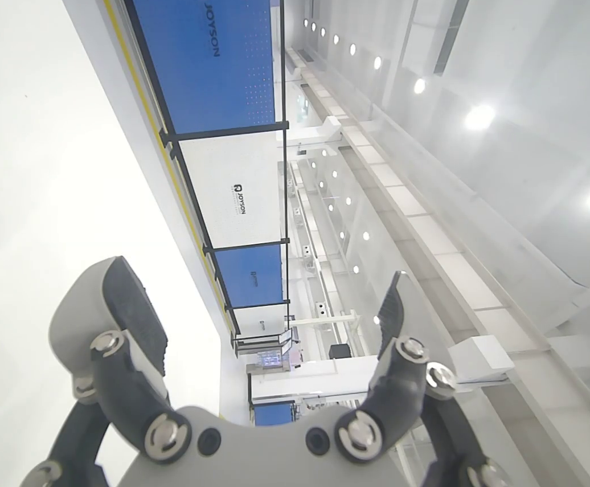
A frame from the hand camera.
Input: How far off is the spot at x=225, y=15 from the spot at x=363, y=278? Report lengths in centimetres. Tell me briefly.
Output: Best guess: 497 centimeters.
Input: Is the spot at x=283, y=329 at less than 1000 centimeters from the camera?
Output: yes
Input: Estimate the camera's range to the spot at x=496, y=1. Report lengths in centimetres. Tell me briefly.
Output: Estimated at 336 centimeters.
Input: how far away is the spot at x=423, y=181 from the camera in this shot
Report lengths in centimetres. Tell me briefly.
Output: 466 centimeters or so.
